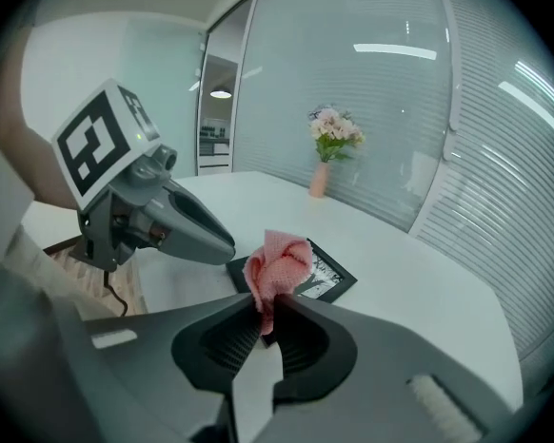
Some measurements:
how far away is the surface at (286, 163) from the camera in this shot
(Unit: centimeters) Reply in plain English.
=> The camera sees the surface at (286, 163) at a depth of 68.2 centimeters.
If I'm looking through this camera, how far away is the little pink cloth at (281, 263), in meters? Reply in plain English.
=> The little pink cloth at (281, 263) has a depth from the camera of 0.105 meters.
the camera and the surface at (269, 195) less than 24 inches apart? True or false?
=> true
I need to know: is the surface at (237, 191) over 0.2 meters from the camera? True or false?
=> true
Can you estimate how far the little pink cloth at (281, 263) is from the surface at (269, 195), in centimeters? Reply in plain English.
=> The estimated distance from the little pink cloth at (281, 263) to the surface at (269, 195) is 38.2 centimeters.
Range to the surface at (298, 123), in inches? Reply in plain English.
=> The depth of the surface at (298, 123) is 22.7 inches.
